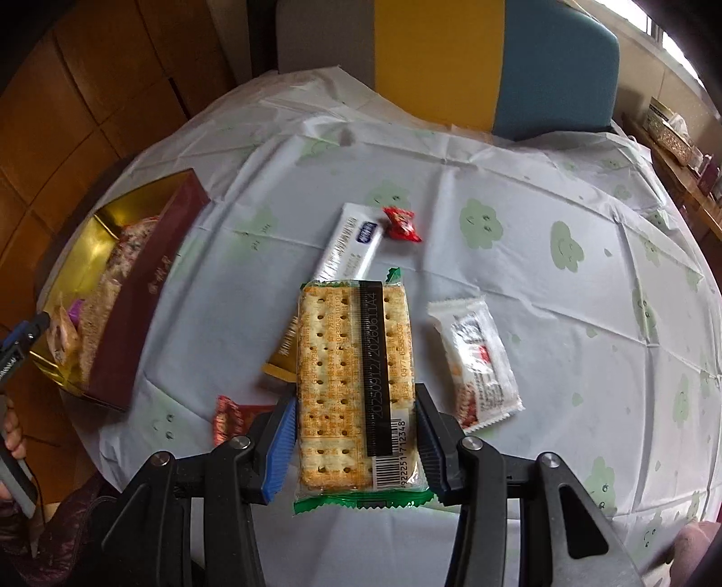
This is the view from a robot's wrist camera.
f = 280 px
**how far apart the spot at pixel (322, 108) and the spot at pixel (431, 418)
(Unit: cm) No need to be exact. Return JSON.**
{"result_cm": 54}

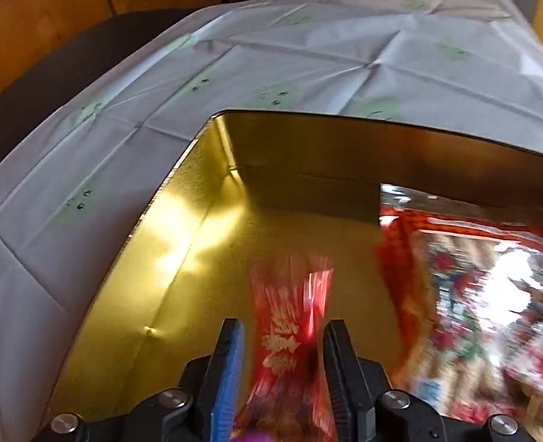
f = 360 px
**how far apart the spot at pixel (398, 357) and the spot at pixel (192, 67)
(Unit: cm) No need to be exact. Return JSON.**
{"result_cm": 35}

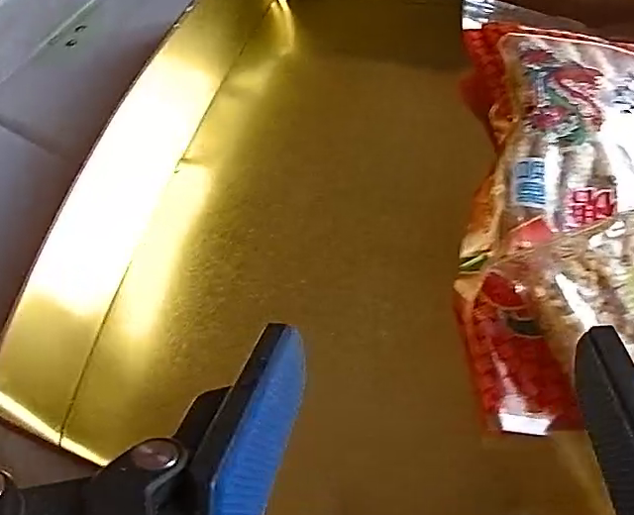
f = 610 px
**how far apart the spot at pixel (484, 73) and the spot at pixel (24, 204)
(Unit: cm) No need to be exact. Return JSON.**
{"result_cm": 22}

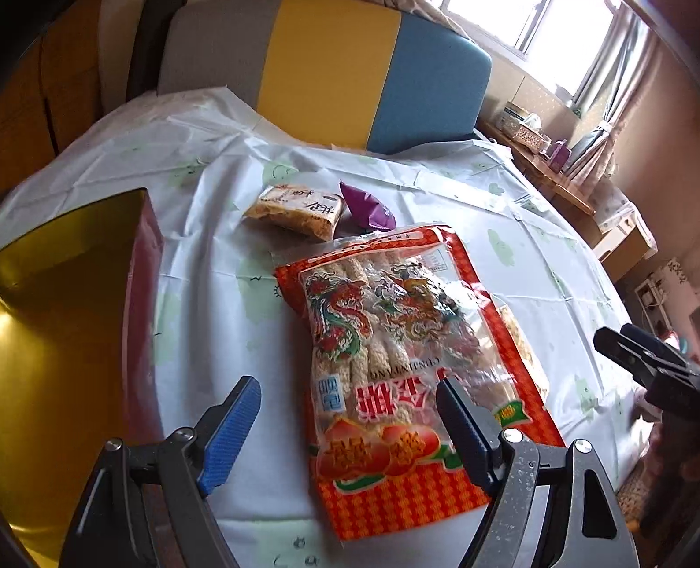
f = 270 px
**how far apart the spot at pixel (225, 261) and the spot at pixel (561, 291)
(Unit: cm) No need to be exact. Return JSON.**
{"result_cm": 45}

